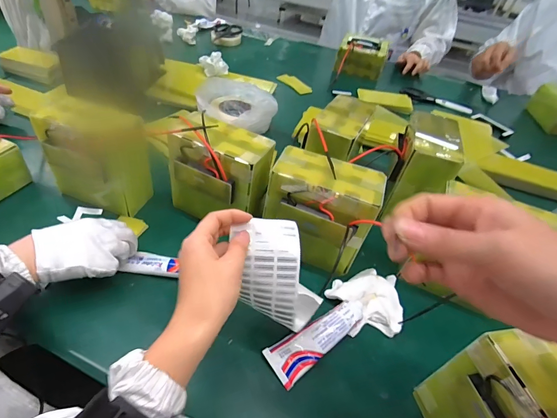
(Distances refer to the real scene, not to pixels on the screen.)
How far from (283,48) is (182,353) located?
1.12 meters

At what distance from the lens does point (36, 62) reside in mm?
844

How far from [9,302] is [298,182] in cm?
33.5

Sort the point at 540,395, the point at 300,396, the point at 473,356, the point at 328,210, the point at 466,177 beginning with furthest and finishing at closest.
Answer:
the point at 466,177
the point at 328,210
the point at 300,396
the point at 473,356
the point at 540,395

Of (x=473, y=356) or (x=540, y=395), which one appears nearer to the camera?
(x=540, y=395)

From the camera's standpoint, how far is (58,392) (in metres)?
0.44

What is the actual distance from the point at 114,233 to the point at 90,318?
0.359 feet

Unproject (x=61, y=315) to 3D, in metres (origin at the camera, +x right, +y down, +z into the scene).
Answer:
(-0.272, 0.133, 0.381)

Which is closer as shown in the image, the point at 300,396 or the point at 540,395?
the point at 540,395

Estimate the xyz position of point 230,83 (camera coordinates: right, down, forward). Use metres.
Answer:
(-0.113, -0.287, 0.772)

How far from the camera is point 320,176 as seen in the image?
42.3cm

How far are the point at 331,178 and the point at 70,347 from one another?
369 mm

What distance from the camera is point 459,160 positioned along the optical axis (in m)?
0.49

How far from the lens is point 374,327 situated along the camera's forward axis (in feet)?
1.45

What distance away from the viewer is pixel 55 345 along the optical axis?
347mm

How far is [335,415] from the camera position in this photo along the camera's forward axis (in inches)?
13.79

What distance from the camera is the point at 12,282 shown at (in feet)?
0.99

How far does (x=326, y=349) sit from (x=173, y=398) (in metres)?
0.21

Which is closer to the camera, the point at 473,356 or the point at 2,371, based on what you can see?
the point at 473,356

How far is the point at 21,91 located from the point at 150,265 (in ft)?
1.80

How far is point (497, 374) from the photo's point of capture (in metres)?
0.28

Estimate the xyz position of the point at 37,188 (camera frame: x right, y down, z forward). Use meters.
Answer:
(-0.414, -0.034, 0.530)

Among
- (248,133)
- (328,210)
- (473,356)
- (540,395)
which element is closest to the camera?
(540,395)
